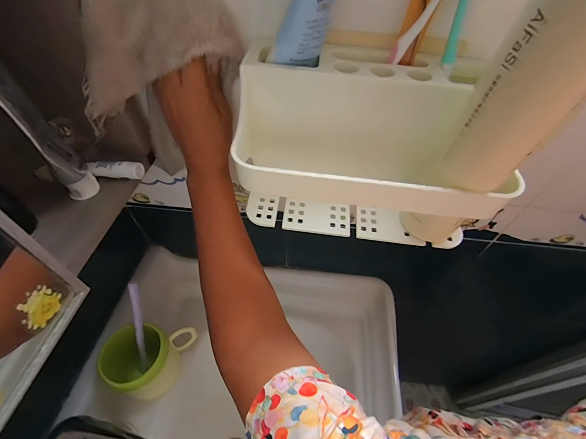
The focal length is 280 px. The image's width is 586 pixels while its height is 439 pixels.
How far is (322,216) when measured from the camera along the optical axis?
0.28 metres

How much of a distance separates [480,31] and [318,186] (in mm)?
200

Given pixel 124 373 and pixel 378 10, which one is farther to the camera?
pixel 124 373

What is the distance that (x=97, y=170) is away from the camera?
0.961 feet

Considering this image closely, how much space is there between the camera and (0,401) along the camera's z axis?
0.17m

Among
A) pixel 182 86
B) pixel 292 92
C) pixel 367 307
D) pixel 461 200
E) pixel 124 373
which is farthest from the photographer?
pixel 367 307

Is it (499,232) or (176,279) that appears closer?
(499,232)

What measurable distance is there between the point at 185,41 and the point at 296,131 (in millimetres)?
116

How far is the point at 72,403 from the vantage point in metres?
0.38

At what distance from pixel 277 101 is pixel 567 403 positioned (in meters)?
1.33

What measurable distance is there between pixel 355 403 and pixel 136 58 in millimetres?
344

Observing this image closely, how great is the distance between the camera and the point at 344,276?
0.55 meters

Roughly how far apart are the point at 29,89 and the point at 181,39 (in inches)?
7.13

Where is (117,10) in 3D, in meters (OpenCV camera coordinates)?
(-0.141, -0.168, 0.223)

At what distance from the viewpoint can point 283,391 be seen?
0.21 metres

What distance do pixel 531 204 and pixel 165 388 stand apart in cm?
60.4

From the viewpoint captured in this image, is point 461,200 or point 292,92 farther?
point 292,92

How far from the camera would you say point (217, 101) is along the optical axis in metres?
0.28

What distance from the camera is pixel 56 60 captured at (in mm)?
261

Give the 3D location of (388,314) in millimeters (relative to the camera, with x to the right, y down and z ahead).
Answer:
(172, 172, 505)

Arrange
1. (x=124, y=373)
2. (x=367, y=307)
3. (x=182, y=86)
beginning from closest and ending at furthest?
1. (x=182, y=86)
2. (x=124, y=373)
3. (x=367, y=307)

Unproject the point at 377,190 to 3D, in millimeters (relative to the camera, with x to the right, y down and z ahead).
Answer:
(63, -22, 208)

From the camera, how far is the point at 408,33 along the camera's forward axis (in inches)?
8.85
